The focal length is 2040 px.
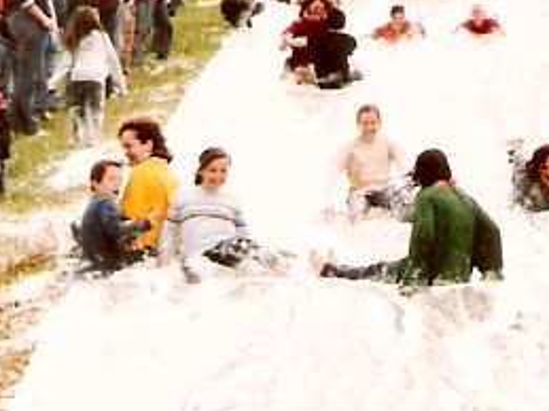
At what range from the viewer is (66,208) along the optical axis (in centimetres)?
1532

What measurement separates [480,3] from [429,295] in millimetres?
13658

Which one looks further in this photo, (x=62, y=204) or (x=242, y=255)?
(x=62, y=204)

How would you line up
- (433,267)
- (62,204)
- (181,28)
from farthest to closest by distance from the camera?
1. (181,28)
2. (62,204)
3. (433,267)

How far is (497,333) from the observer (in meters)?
11.3

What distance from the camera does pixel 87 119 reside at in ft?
57.9

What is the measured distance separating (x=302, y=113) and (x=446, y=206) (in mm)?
7614

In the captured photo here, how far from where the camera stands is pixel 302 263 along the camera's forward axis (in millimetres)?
13300

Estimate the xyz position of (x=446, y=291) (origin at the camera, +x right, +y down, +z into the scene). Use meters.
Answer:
(1.01, 0.51, 12.14)

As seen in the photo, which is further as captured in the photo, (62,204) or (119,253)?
(62,204)

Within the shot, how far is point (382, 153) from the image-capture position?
15411 millimetres

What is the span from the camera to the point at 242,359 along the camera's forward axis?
10878 mm

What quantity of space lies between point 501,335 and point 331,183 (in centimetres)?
425

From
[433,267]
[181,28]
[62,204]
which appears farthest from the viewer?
[181,28]

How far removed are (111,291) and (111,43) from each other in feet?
24.2

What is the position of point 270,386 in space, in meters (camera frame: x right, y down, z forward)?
(-0.02, 0.91, 10.37)

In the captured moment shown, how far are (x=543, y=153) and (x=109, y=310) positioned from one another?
4331mm

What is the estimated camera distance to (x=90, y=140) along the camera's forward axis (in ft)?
57.7

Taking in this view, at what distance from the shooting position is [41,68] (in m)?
18.3

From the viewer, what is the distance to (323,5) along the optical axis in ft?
68.7

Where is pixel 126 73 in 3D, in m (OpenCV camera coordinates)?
(-1.55, -1.38, 21.27)

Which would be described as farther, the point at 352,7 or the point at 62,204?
the point at 352,7

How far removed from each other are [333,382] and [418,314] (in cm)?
139
